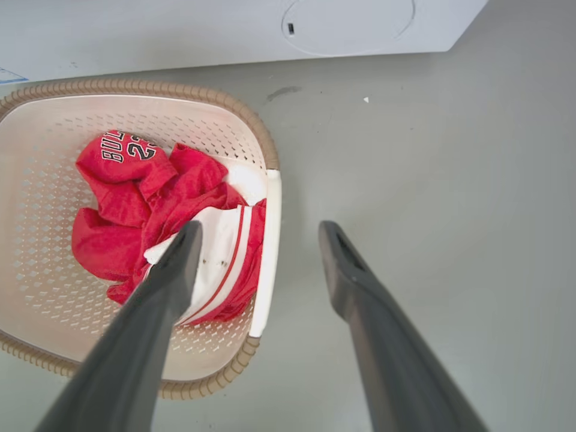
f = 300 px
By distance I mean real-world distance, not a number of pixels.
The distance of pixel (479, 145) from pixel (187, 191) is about 13.3in.
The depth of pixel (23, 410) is 15.0in.
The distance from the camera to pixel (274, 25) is 11.4in.
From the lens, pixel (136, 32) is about 11.4in away.
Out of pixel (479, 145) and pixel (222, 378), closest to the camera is pixel (222, 378).
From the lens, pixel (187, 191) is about 13.2in away.
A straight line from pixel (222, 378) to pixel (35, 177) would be 12.2in long.
